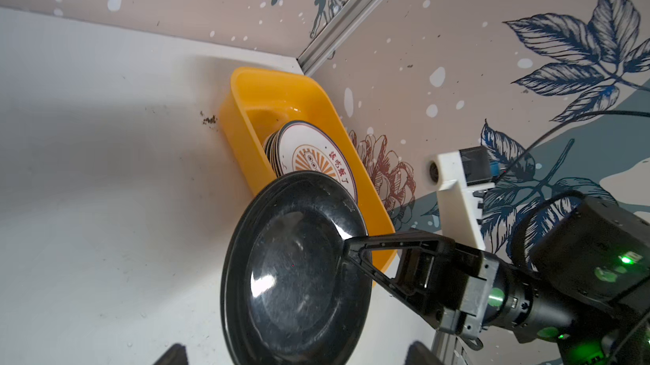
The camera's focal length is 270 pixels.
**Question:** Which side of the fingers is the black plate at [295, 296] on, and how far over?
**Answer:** Right 0.2 cm

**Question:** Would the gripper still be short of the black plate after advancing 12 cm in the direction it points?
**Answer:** No

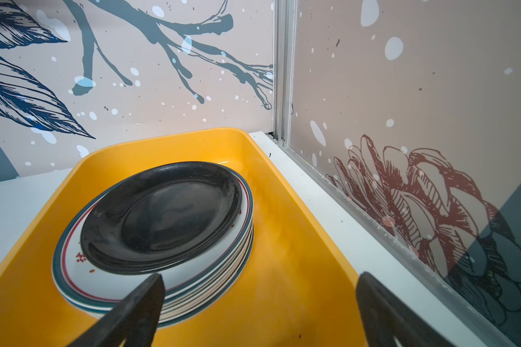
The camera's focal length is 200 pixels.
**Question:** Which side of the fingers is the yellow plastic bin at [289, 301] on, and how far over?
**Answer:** Right 3.0 cm

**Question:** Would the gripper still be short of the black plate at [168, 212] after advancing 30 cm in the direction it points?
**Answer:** No

